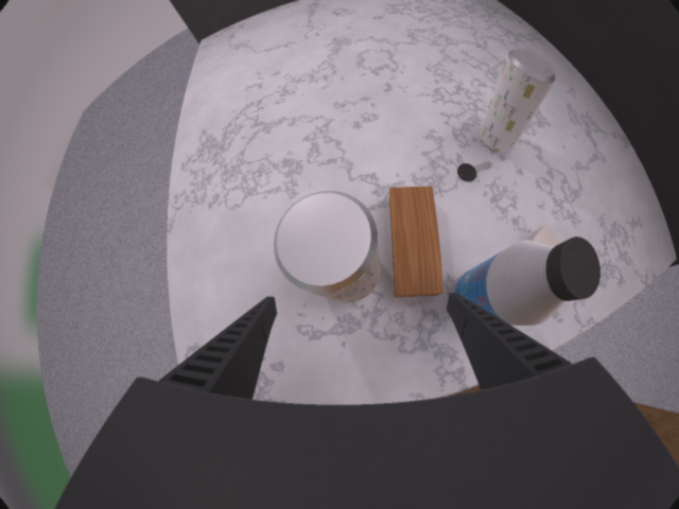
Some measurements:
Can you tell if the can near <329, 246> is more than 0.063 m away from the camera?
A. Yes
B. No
A
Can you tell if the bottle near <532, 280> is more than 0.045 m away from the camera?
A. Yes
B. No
A
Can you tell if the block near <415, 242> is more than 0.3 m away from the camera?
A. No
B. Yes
A
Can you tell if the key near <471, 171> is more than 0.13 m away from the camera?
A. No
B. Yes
B
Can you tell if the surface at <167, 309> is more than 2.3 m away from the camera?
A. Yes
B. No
B
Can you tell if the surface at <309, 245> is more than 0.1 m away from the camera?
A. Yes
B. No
A
